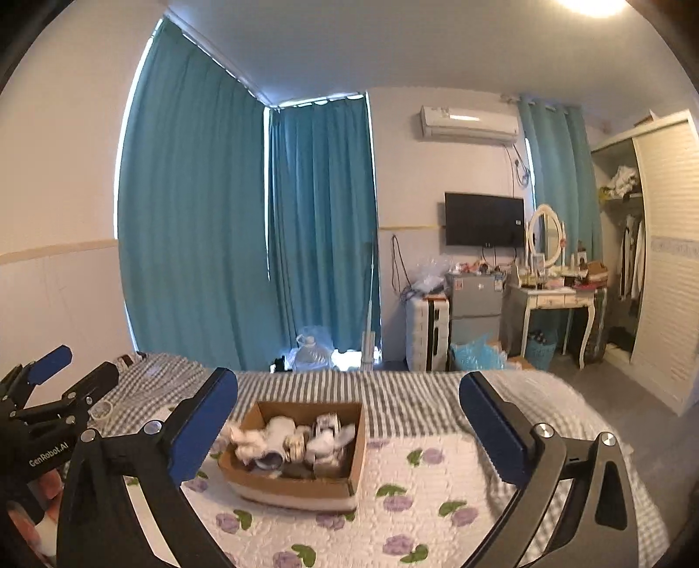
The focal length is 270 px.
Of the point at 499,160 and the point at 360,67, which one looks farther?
the point at 499,160

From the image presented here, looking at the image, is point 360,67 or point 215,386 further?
point 360,67

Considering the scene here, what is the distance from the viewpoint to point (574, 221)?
1.684 m

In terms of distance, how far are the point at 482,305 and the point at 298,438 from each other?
5.378ft

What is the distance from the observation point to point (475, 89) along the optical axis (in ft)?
5.588

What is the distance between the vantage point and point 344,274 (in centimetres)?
222.0

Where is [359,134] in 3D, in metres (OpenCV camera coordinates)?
(0.089, -1.321, 1.989)

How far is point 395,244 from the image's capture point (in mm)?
2102

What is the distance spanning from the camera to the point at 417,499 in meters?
0.341

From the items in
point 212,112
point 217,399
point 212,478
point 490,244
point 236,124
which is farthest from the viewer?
point 490,244

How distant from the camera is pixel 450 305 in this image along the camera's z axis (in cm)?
175.3

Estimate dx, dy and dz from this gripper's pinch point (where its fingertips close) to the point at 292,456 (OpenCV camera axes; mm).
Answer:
(-99, 248, 271)

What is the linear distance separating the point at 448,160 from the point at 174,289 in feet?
6.946

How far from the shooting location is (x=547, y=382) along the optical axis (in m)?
0.528

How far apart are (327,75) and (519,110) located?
5.696 feet

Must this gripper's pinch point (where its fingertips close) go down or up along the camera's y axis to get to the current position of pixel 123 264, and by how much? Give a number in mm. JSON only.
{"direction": "up", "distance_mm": 147}

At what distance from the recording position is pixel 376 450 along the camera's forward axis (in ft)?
1.520

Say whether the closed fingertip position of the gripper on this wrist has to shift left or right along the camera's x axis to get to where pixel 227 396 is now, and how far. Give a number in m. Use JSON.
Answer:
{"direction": "left", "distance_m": 0.051}

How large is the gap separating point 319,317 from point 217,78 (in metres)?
2.054

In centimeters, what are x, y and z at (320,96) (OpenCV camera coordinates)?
(-25.1, -174.3, 193.0)

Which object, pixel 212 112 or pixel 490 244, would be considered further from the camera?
pixel 490 244

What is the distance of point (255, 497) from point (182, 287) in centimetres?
113.7

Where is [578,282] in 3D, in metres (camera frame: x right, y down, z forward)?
(1.790, -0.076, 1.536)

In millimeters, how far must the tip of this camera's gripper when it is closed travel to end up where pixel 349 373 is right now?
645

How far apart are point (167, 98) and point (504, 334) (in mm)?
2671

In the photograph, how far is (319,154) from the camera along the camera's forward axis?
2054mm

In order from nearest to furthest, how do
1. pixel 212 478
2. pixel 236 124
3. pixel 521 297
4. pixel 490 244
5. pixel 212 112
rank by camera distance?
pixel 212 478, pixel 212 112, pixel 236 124, pixel 521 297, pixel 490 244
